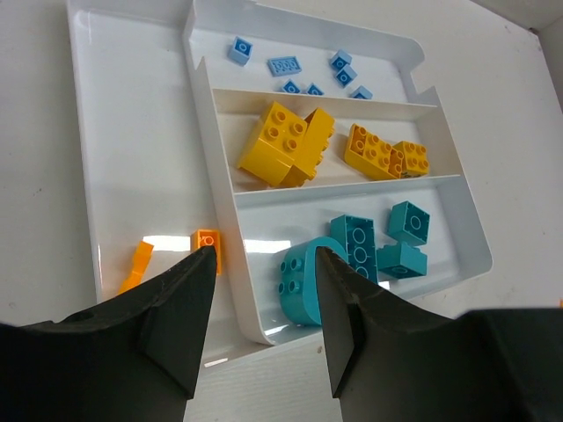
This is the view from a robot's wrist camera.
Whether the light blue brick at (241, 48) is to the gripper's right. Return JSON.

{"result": false}

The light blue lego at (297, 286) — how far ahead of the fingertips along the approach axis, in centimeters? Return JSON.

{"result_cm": 3.0}

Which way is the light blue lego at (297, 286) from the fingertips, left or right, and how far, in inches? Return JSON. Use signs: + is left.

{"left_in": -0.6}

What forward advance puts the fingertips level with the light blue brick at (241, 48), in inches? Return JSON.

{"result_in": 8.3}

